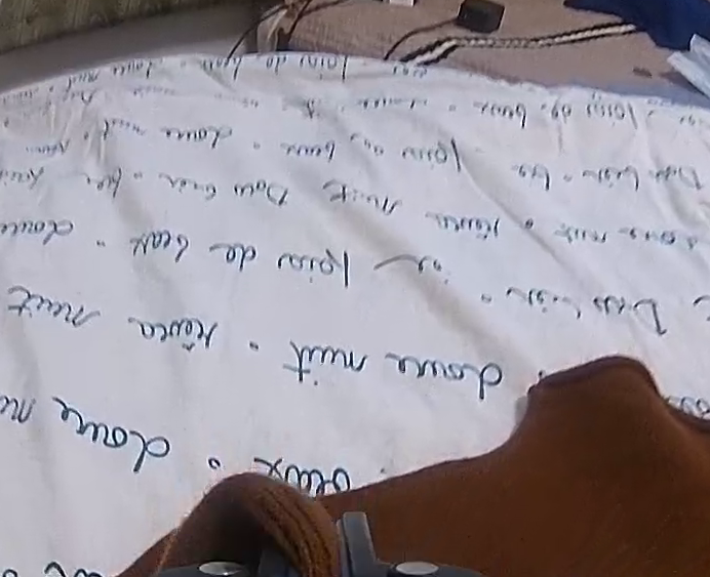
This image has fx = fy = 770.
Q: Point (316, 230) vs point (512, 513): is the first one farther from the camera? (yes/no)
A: yes
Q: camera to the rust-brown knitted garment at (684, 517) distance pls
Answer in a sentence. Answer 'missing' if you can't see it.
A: Its depth is about 10.0 in.
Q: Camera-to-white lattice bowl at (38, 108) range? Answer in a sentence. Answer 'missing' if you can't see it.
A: missing
